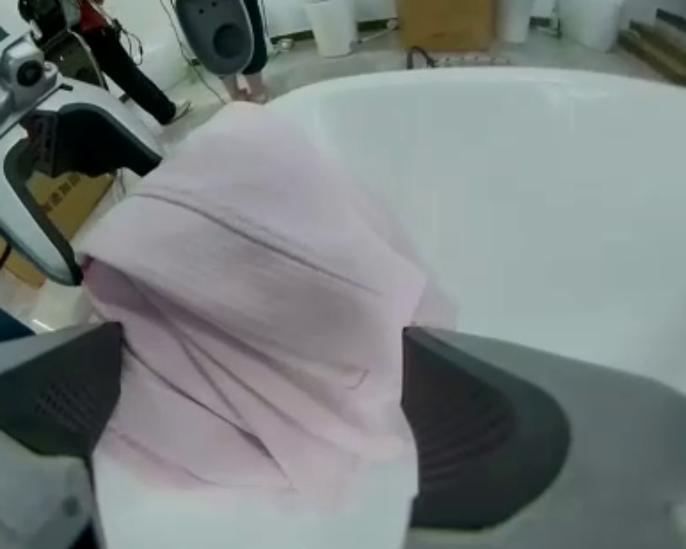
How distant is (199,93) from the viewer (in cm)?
176.8

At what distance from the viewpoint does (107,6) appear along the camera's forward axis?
126.9 cm

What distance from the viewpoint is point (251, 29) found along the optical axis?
0.794 meters

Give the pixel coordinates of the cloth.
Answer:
[263, 283]

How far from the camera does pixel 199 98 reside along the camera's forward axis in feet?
5.626

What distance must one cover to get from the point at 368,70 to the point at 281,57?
3.122 feet

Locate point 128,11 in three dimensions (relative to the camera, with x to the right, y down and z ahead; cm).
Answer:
(-223.5, -290.3, 140.3)

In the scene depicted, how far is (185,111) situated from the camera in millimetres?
1656

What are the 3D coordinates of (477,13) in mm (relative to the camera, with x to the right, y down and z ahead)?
(968, -1458, 1174)

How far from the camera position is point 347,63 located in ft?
4.972

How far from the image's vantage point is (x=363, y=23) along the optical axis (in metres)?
1.821

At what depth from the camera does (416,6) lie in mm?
1171
